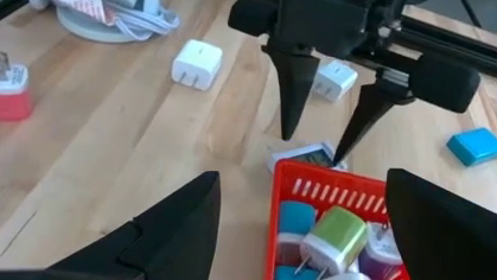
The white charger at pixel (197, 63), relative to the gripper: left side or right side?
Left
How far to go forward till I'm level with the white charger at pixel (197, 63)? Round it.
0.28 meters
